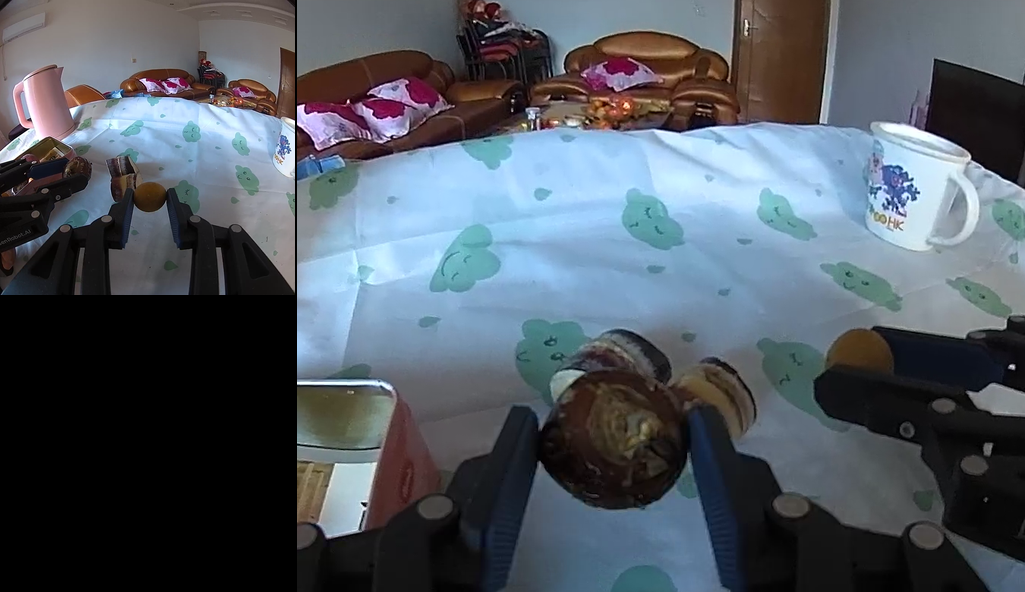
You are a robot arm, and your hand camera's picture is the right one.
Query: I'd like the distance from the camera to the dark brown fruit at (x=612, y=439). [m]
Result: Its depth is about 0.108 m.
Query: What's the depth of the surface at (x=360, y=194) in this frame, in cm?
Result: It's roughly 29.7 cm from the lens.
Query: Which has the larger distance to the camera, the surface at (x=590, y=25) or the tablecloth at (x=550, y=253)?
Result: That would be the surface at (x=590, y=25).
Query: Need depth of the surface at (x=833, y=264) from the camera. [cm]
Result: Around 33.7 cm.
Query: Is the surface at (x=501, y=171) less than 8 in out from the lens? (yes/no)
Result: No.
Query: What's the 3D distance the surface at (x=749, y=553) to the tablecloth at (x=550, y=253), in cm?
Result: Roughly 27.3 cm.
